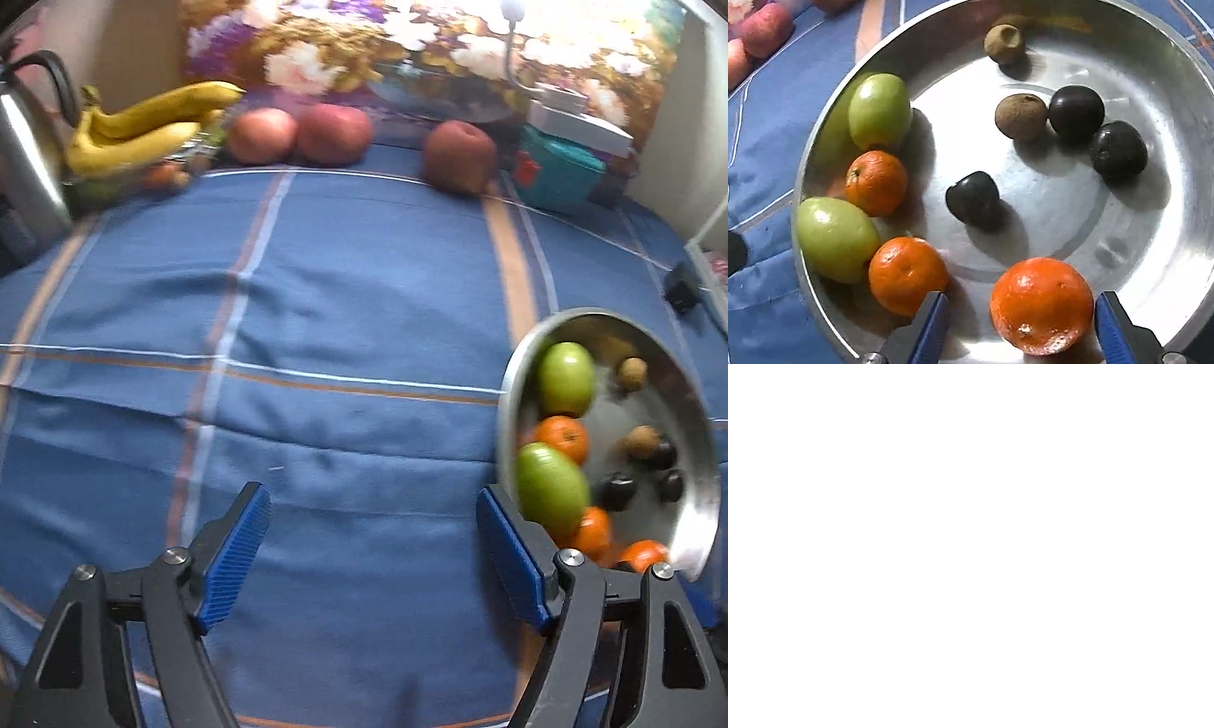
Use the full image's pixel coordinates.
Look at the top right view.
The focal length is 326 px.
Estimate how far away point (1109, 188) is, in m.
0.152
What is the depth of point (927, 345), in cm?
8.8
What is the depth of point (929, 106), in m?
0.190
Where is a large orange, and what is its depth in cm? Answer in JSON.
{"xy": [1041, 303], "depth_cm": 11.0}
